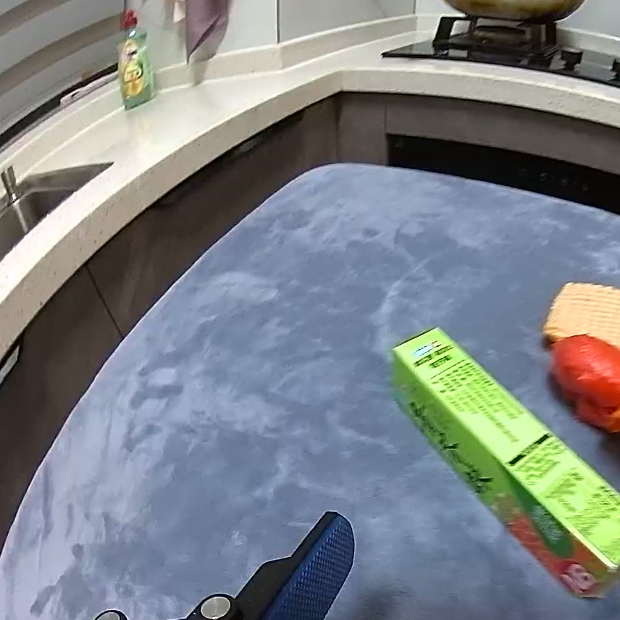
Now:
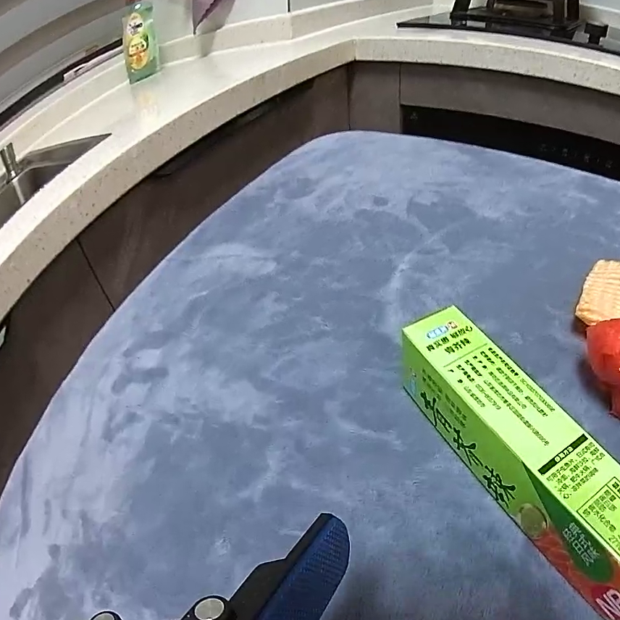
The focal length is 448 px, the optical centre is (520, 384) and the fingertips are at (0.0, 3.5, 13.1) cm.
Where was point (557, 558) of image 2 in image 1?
[529, 540]
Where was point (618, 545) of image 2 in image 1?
[576, 523]
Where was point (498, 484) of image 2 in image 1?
[477, 478]
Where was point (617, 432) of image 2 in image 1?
[584, 434]
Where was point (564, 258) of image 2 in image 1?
[536, 282]
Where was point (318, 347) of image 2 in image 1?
[318, 365]
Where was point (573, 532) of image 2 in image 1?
[538, 514]
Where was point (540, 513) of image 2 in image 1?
[512, 501]
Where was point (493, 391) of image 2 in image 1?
[470, 399]
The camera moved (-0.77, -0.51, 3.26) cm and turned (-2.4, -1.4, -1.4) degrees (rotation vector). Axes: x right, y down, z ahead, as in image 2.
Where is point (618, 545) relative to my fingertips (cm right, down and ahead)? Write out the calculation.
In image 1: (576, 523)
Lens distortion: too large to triangulate
Depth by eye ≈ 14.4 cm
Right of the camera ≈ 3.4 cm
Down from the camera ≈ 5.5 cm
Offset = (right, down, depth) − fingertips = (3.4, 5.5, 14.4) − (0.0, 3.5, 13.1) = (3.4, 2.0, 1.3) cm
Between the fingers? no
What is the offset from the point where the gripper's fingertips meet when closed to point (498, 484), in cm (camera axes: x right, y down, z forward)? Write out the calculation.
In image 1: (477, 478)
Lens distortion: small
Without the rotation = (477, 478) rotated by (2.4, 1.4, 1.4) degrees = (486, 457)
Parallax in y = 457 − 484 = -27 px
Pixels from centre = 457 − 384 = 73 px
Depth = (focal length × move down − pixels from centre × move ahead) / parallax = (448 × (-0.51) − 73 × 3.26) / (-27) = (-228.48 − 237.98) / (-27) = -466.46 / (-27) = 17.3 cm
Right of the camera = (x − centre x) × depth / focal length = (498 − 520) × 17.3 / 448 = -0.8 cm
Down from the camera = (y − centre y) × depth / focal length = (484 − 384) × 17.3 / 448 = 3.9 cm
Offset = (right, down, depth) − fingertips = (-0.8, 3.9, 17.3) − (0.0, 3.5, 13.1) = (-0.8, 0.4, 4.2) cm
Between the fingers? no
